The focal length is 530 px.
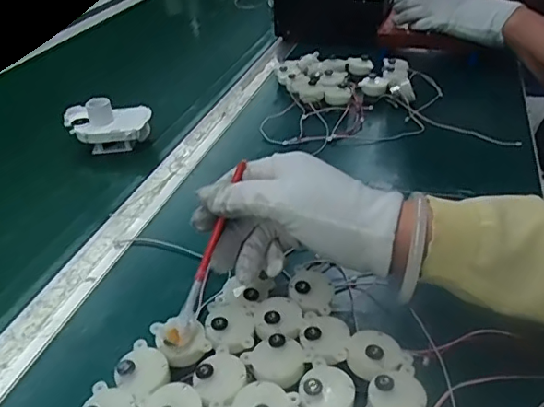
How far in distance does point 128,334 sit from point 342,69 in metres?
0.469

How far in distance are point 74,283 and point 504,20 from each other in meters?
0.588

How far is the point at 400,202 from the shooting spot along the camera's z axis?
1.070 feet

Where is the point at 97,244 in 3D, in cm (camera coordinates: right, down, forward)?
(-15.4, 3.6, 46.9)

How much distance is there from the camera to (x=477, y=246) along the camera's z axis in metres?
0.316

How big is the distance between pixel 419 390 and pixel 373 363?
29 mm

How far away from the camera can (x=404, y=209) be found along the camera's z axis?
32.4 cm

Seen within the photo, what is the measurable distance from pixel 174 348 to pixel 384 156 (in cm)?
33.9

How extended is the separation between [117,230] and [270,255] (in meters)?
0.187

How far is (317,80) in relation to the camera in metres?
0.676

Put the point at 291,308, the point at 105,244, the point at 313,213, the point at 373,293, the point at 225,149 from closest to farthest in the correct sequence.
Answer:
the point at 313,213, the point at 291,308, the point at 373,293, the point at 105,244, the point at 225,149

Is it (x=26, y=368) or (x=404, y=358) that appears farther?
(x=26, y=368)

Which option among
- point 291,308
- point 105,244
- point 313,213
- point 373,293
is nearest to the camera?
point 313,213

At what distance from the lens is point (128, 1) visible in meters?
1.812

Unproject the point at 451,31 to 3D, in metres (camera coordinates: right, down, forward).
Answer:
(0.238, -0.228, 0.708)

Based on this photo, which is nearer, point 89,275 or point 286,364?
point 286,364

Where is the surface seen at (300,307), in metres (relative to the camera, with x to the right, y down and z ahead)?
(0.019, 0.070, 0.362)

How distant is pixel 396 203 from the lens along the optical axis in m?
0.325

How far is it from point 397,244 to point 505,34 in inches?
18.72

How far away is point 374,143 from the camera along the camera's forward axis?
589 millimetres

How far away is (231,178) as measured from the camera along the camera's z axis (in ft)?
1.146

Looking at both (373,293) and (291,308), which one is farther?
(373,293)

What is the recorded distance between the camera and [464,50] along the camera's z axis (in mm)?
715
